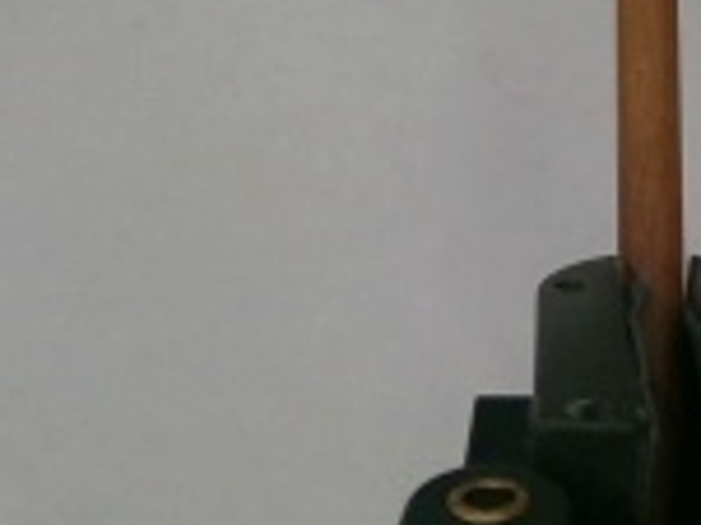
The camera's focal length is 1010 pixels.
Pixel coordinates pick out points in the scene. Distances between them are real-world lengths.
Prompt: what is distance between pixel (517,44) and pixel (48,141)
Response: 9.4 cm

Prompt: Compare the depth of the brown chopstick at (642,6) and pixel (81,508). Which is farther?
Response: pixel (81,508)

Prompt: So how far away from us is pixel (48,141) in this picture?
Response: 21.3 cm

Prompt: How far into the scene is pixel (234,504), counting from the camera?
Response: 16.5 cm

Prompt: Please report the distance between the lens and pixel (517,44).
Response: 18.6 cm

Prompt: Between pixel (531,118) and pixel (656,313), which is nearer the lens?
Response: pixel (656,313)

